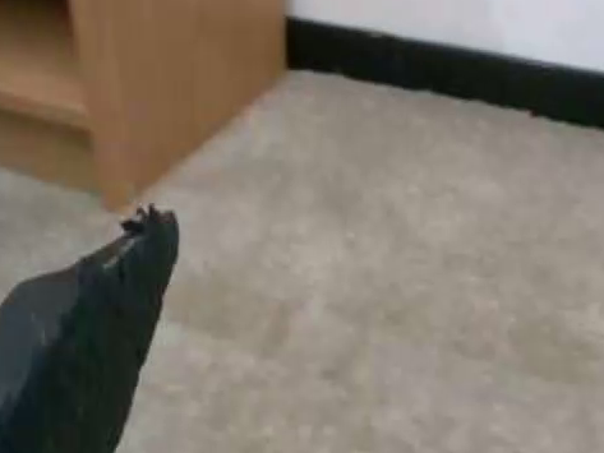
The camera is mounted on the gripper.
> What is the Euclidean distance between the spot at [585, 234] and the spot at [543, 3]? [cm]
23.2 cm or so.
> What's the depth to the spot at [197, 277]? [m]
Maybe 0.483 m.
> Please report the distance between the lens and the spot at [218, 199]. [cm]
Maybe 56.8 cm.
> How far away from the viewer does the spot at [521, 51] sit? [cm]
It's roughly 66.7 cm from the lens.
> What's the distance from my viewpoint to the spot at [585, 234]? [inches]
I'd estimate 19.6 in.
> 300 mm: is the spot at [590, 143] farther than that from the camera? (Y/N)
Y.
